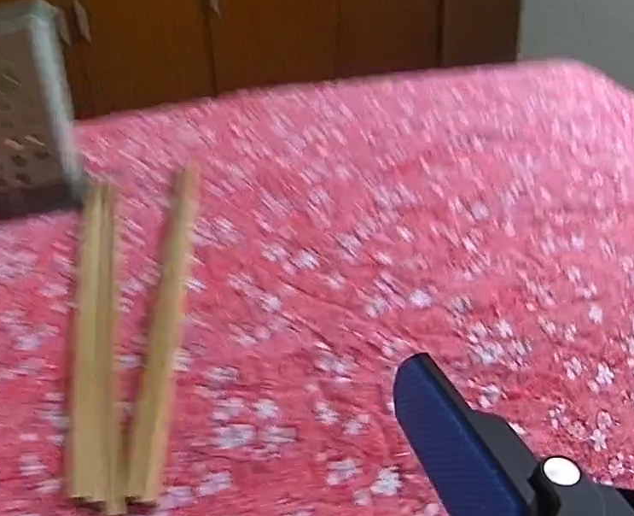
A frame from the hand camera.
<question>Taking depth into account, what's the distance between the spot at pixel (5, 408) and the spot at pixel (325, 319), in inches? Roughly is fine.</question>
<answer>roughly 6 in</answer>
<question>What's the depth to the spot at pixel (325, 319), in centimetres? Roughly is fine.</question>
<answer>Its depth is about 26 cm.</answer>
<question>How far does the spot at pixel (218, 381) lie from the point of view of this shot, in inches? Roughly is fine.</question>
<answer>Roughly 9 in.</answer>
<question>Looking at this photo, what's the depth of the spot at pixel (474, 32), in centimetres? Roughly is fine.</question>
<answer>About 165 cm from the camera.</answer>
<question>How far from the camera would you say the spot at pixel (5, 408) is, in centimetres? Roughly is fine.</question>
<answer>That's 21 cm.</answer>
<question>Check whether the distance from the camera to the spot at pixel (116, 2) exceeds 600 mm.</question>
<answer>Yes.</answer>
